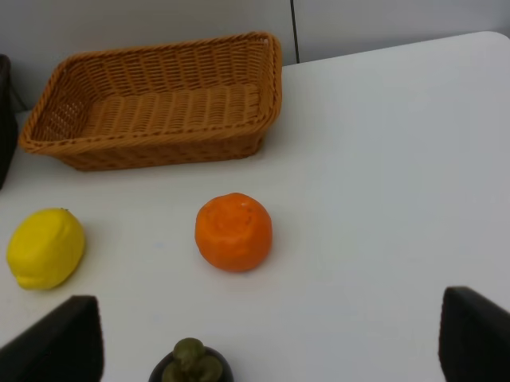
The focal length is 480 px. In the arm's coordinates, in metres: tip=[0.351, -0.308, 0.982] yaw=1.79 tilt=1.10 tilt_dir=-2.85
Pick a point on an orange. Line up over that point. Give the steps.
Orange: at (234, 232)
Spot straight below the gripper: below the image
Error right in the image ≈ -0.053 m
Error up in the image ≈ 0.189 m
Image right, in the arm's axes = (cos(yaw), sin(yaw)) = (cos(1.79), sin(1.79)) = (-0.217, 0.976)
Image up, in the arm's axes = (-sin(yaw), cos(yaw)) = (-0.976, -0.217)
Move = error right × image right + error up × image up = -0.053 × (-0.217, 0.976) + 0.189 × (-0.976, -0.217) = (-0.173, -0.093) m
New position = tip + move = (0.351, -0.308) + (-0.173, -0.093) = (0.178, -0.401) m
Length of the move = √((-0.173)² + (-0.093)²) = 0.196 m
Lined up to begin with (within 0.02 m)? 0.196 ≥ 0.02, so no
